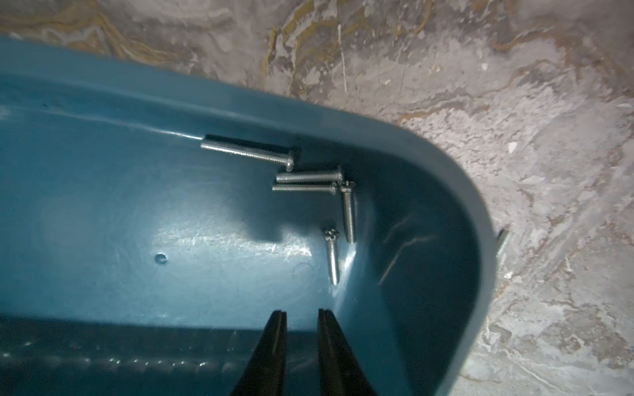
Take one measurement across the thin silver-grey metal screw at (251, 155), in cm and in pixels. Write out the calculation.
True size ≈ 4.3 cm
Edge pixels: (201, 148), (294, 162)
Size in the image = √((294 - 201)² + (162 - 148)²) = 94 px
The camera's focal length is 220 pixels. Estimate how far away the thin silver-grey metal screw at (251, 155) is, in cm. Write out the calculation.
Depth = focal length × true size / size in the image = 220 × 4.3 / 94 = 10.1 cm
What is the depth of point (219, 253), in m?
0.123
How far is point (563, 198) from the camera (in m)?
0.140
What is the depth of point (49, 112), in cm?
9.3
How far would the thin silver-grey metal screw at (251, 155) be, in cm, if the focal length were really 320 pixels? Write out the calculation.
Depth = focal length × true size / size in the image = 320 × 4.3 / 94 = 14.6 cm
